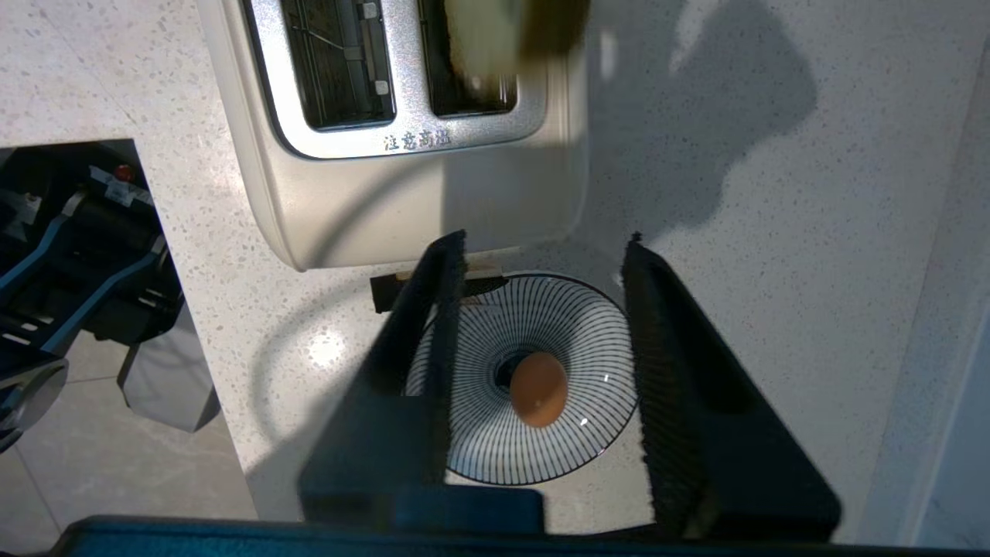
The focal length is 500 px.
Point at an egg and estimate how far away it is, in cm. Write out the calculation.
Pixel: (537, 390)
Endpoints: (539, 352), (539, 427)
Size in the image = 427 − 352 = 75 px
Real size ≈ 5.3 cm
Depth = focal length × real size / size in the image = 500 × 5.3 / 75 = 35.3 cm
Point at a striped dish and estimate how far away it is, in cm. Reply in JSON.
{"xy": [464, 434], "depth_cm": 37.8}
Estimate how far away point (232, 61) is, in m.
0.147
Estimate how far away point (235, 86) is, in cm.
15.0
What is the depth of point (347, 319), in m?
0.363
